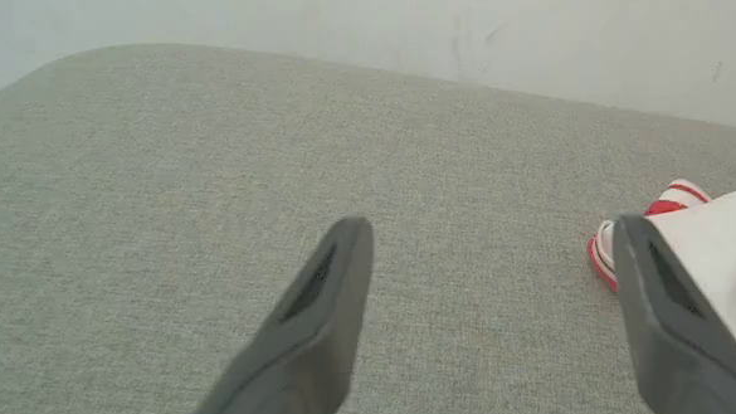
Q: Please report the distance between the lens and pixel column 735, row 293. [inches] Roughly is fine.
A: 9in
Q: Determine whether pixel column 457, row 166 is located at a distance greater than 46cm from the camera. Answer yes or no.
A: no
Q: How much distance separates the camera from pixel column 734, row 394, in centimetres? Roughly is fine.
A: 7cm
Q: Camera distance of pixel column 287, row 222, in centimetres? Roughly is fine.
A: 30cm
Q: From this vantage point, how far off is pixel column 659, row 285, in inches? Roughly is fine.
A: 3in
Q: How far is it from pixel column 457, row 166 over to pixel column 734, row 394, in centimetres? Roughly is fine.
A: 28cm
